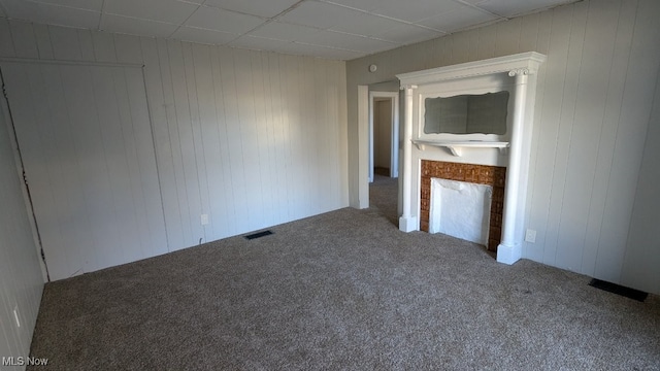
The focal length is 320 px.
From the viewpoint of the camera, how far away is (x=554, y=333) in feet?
6.76

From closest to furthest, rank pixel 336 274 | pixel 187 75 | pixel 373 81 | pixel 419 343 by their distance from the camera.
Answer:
pixel 419 343 → pixel 336 274 → pixel 187 75 → pixel 373 81

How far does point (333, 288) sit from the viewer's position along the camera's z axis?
2.72 m

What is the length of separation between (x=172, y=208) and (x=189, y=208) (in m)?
0.18

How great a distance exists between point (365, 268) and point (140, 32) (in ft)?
10.2

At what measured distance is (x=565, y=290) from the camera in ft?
8.43

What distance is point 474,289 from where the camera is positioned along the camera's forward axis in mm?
2629

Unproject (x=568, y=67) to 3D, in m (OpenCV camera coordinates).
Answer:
(2.01, -0.99, 2.69)

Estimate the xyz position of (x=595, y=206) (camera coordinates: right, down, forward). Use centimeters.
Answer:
(224, 18, 270)

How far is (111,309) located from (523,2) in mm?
4080

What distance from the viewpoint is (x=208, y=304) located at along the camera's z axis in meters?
2.53

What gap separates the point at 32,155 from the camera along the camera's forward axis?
2.81m

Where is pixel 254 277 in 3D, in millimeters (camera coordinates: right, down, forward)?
(-700, 852, 2955)

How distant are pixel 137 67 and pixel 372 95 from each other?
14.0ft

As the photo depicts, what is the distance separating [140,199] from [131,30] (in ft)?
5.44

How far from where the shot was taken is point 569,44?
2.67 m

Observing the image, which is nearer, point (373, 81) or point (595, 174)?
point (595, 174)

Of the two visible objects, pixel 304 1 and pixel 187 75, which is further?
pixel 187 75

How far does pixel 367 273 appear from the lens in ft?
9.70

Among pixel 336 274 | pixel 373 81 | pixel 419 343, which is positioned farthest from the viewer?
pixel 373 81

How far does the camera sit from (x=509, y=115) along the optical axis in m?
2.99

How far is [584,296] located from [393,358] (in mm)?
1707
